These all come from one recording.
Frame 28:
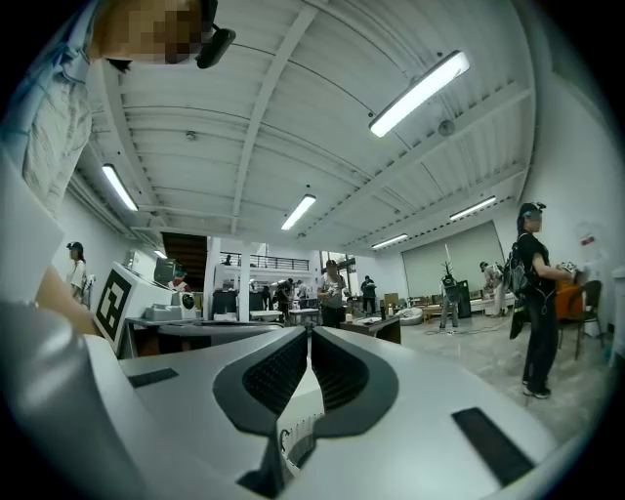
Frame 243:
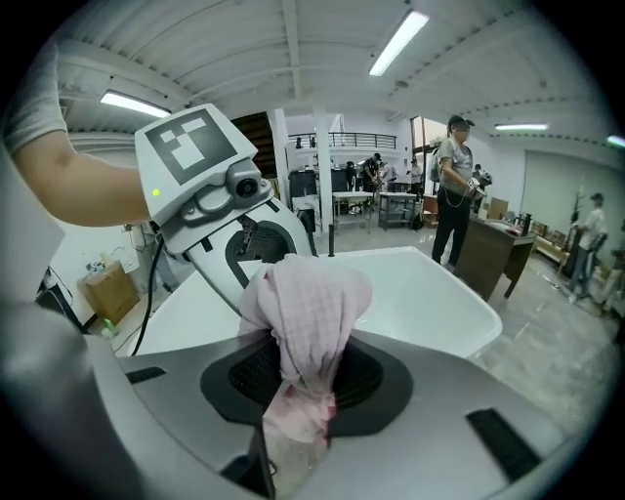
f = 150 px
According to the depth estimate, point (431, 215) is 2.88 m from the camera.
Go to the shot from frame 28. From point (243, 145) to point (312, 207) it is 1.72 m.
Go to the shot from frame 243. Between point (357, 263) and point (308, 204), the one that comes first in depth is point (357, 263).
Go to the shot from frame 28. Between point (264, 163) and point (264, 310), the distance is 3.49 m.
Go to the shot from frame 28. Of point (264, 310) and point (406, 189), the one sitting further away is point (264, 310).
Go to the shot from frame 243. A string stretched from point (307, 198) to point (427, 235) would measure 2.54 m.
